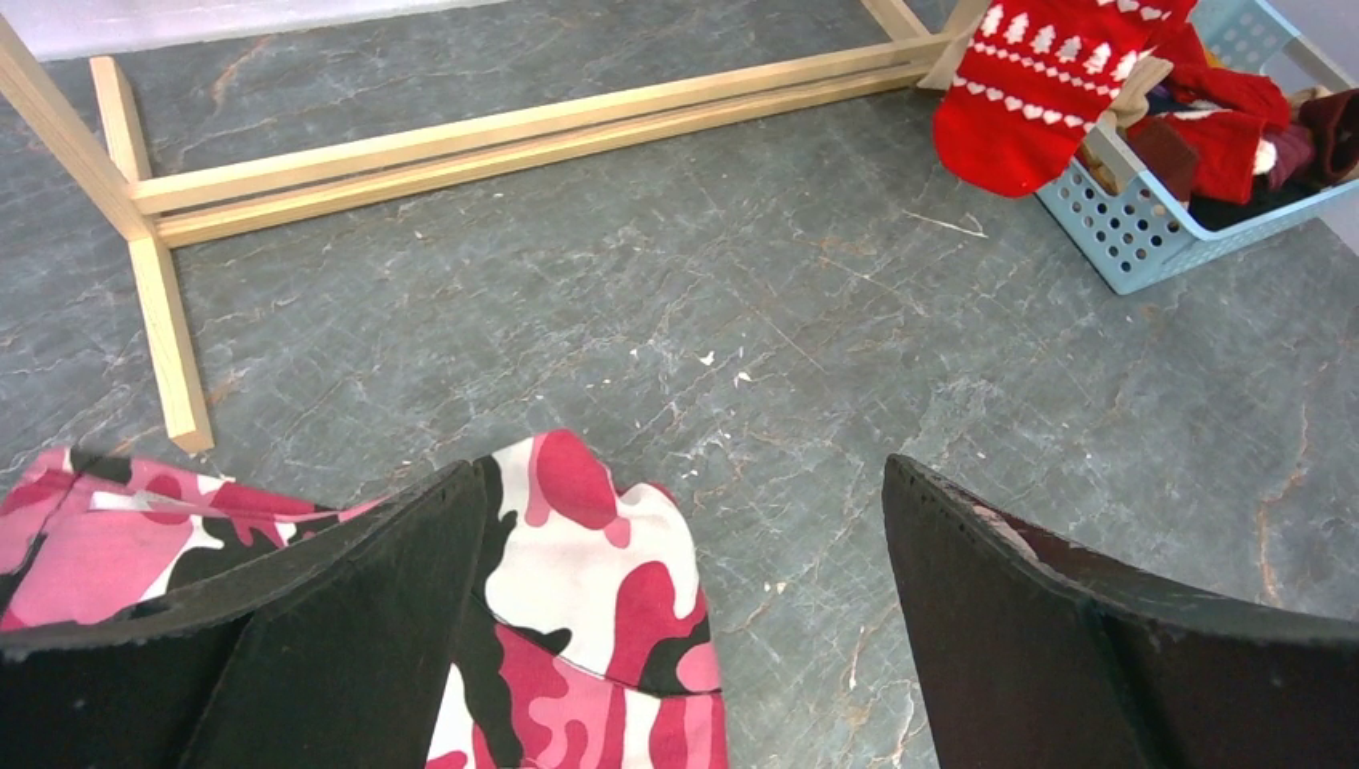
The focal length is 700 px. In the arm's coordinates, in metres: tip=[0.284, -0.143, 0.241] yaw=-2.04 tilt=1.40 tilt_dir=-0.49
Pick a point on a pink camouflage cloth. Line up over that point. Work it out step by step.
Pink camouflage cloth: at (593, 609)
Spot straight below the gripper: (615, 633)
Offset right in the image ≈ -0.010 m
Offset up in the image ≈ 0.011 m
Image right, in the arm's axes = (cos(yaw), sin(yaw)) = (cos(-2.04), sin(-2.04)) = (-0.452, -0.892)
Image up, in the arm's axes = (-sin(yaw), cos(yaw)) = (0.892, -0.452)
Move = offset right · image right + offset up · image up = -0.010 · (-0.452, -0.892) + 0.011 · (0.892, -0.452) = (0.014, 0.004) m
Goal = tip + move = (0.284, -0.143) + (0.014, 0.004) = (0.298, -0.139) m
Length of the move = √(0.014² + 0.004²) = 0.015 m
Lined up before the move (within 0.02 m)? 0.015 < 0.02, so yes
